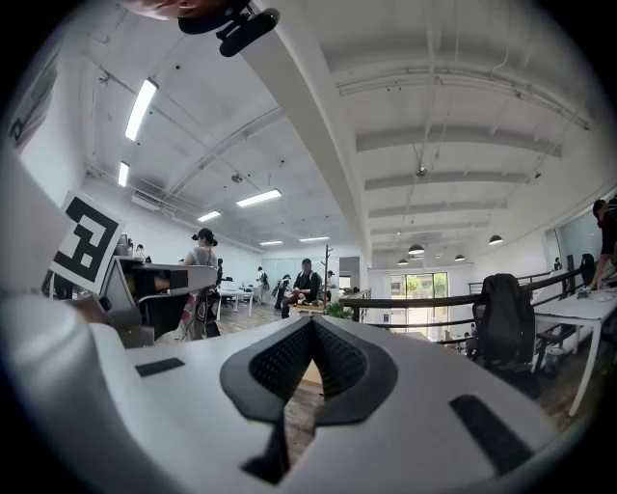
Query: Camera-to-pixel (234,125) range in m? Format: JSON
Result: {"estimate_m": 1.96}
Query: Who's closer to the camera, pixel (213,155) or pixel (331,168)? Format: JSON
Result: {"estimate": "pixel (331,168)"}
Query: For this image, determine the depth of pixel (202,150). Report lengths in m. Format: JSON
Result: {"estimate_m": 2.36}
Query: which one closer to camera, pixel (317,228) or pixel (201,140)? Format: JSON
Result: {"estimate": "pixel (201,140)"}
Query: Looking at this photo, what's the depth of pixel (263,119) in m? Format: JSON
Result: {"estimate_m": 1.94}
